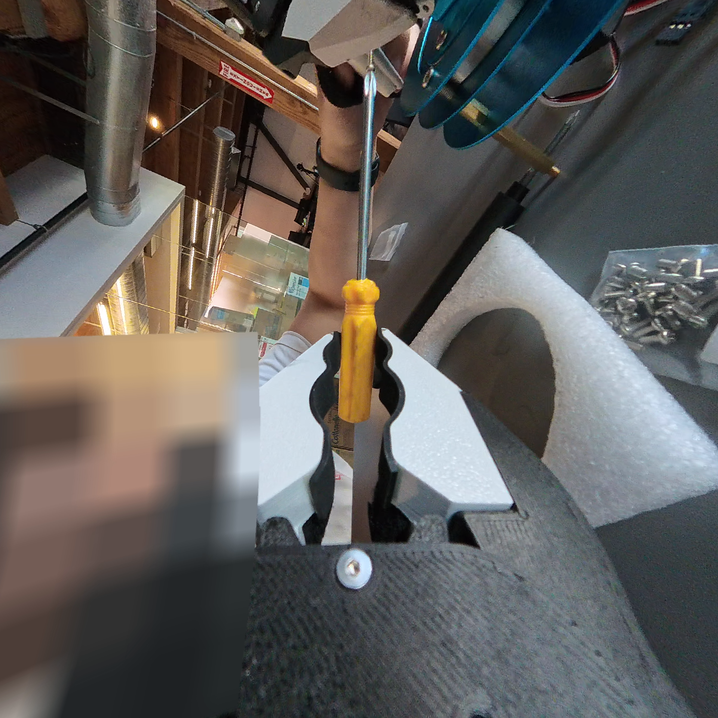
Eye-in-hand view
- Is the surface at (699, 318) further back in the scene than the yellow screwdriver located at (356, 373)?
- Nope
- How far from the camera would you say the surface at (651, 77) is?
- About 11.6 centimeters
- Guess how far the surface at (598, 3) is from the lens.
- About 8.4 centimeters
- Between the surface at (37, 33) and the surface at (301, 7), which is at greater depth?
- The surface at (37, 33)
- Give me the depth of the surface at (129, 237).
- About 277.6 centimeters
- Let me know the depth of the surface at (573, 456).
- About 8.5 centimeters
